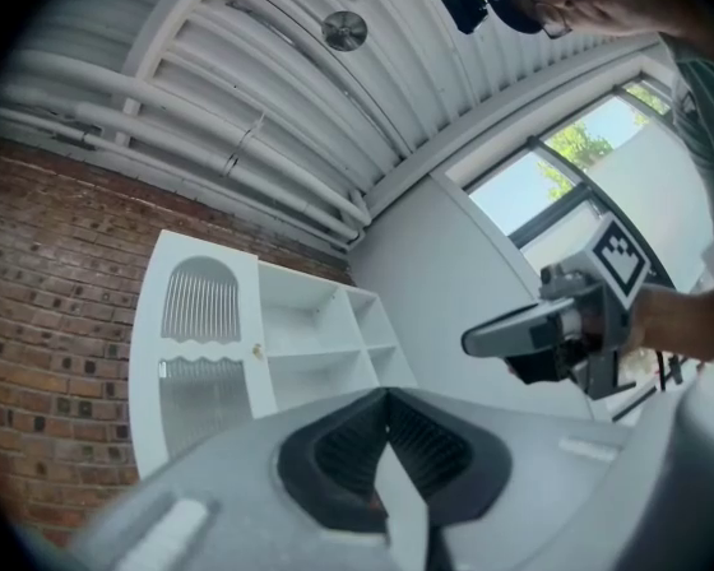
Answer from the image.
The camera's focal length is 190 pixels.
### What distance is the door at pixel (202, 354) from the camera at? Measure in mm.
~339 mm.

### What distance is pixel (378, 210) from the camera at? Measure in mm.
~1572 mm.

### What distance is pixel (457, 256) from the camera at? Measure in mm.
~1133 mm.

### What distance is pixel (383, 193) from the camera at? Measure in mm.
~1498 mm.

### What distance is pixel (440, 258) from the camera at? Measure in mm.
~1207 mm.

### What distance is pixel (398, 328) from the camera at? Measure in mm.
~1299 mm.

